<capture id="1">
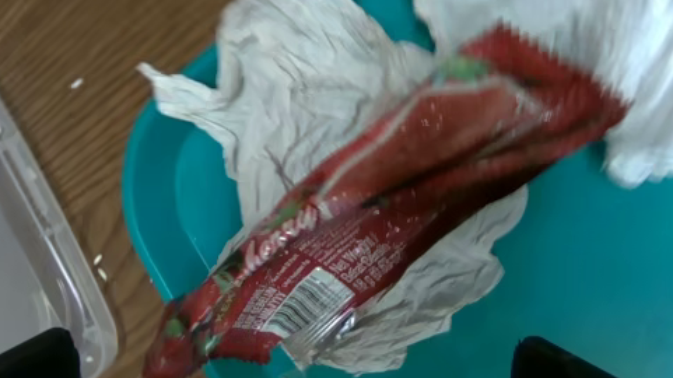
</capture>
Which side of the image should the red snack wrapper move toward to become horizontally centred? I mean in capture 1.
left
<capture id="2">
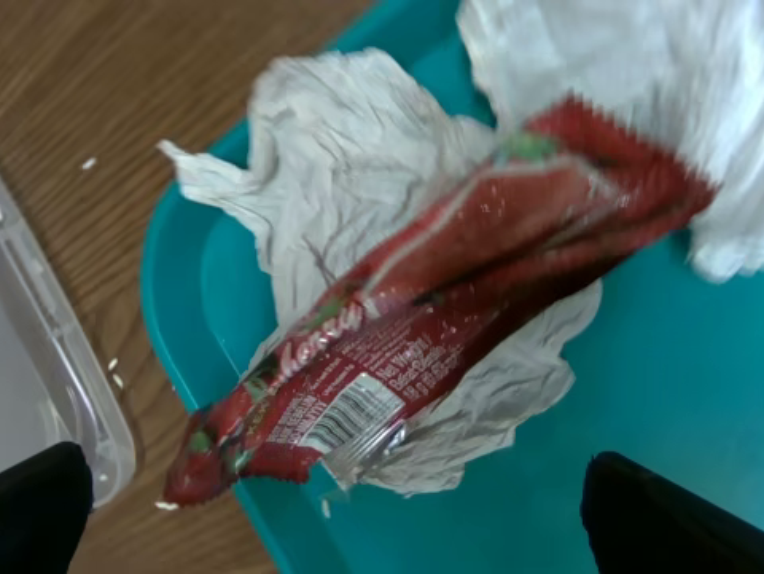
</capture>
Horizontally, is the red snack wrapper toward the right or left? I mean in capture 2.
right
